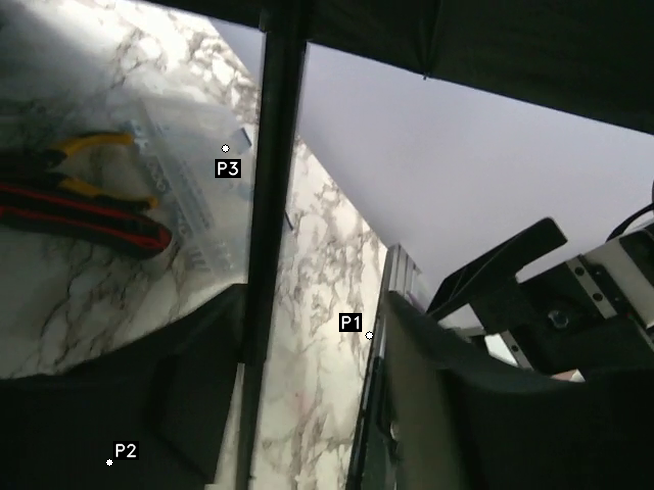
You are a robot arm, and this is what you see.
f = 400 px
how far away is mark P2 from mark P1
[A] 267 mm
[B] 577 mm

[B] 577 mm

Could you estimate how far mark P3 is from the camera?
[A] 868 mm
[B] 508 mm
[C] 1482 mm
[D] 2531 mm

[B] 508 mm

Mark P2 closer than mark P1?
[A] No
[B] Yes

[B] Yes

